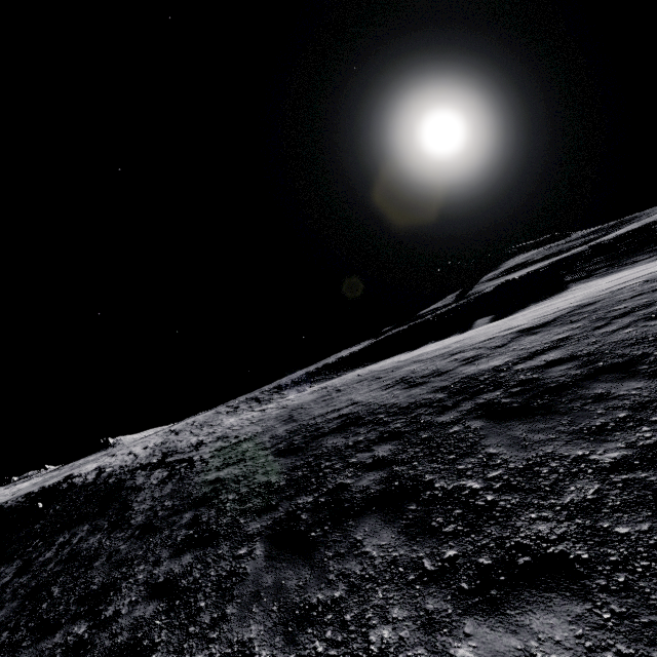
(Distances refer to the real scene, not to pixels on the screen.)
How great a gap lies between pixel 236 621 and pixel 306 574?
943mm

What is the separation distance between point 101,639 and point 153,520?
4.11 m

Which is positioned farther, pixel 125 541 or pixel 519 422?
pixel 125 541

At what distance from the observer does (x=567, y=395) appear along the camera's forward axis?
524 centimetres

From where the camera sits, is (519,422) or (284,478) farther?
(284,478)

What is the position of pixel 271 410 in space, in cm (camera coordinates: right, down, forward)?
(-322, 461, 1856)

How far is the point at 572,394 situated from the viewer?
520 cm

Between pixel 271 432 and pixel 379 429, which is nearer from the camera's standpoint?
pixel 379 429

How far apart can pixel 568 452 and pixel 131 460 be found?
21820 millimetres

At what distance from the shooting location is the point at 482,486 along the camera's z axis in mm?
4160

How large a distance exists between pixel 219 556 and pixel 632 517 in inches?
222

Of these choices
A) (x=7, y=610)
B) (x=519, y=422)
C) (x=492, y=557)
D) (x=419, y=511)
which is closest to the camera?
(x=492, y=557)

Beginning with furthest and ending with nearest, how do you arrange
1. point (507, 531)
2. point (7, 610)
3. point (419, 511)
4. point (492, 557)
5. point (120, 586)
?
point (7, 610) > point (120, 586) > point (419, 511) > point (507, 531) > point (492, 557)

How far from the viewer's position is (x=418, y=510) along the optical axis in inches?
169

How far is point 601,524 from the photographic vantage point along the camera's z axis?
2.96 metres

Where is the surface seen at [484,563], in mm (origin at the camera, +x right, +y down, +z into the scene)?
(1487, 2243, 3141)

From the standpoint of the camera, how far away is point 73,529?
11.5 metres

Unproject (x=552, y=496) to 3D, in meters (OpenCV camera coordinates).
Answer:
(2.39, 1.79, 3.50)

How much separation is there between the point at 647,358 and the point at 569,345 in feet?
6.64

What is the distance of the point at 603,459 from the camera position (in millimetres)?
3654

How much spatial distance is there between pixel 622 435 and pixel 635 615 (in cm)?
224

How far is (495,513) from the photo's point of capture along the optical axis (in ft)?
12.0

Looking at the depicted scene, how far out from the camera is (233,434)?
1568 centimetres
